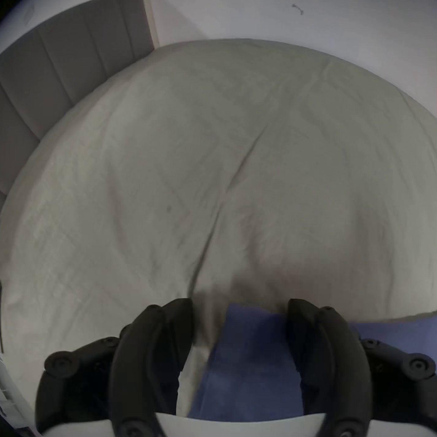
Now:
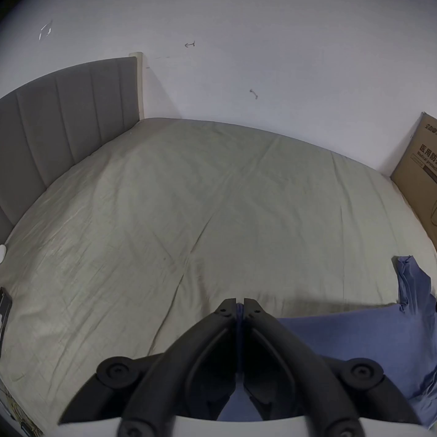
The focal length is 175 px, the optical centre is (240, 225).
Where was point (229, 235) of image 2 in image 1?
[299, 163]
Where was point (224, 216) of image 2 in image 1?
[284, 130]
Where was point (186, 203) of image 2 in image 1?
[214, 111]
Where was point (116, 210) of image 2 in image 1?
[103, 138]
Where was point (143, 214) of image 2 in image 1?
[140, 135]
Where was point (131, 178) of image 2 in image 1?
[133, 95]
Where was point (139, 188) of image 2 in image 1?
[142, 104]
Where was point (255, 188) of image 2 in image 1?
[325, 99]
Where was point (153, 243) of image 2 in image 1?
[149, 179]
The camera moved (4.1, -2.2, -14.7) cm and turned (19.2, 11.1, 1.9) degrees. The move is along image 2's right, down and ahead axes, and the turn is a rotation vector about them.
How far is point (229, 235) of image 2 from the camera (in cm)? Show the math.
Match in image 1: (299, 163)
Lens distortion: too large to triangulate
Depth ≈ 30.8 cm
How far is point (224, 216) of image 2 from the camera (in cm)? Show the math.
Match in image 1: (284, 130)
Lens distortion: too large to triangulate
Depth ≈ 33.7 cm
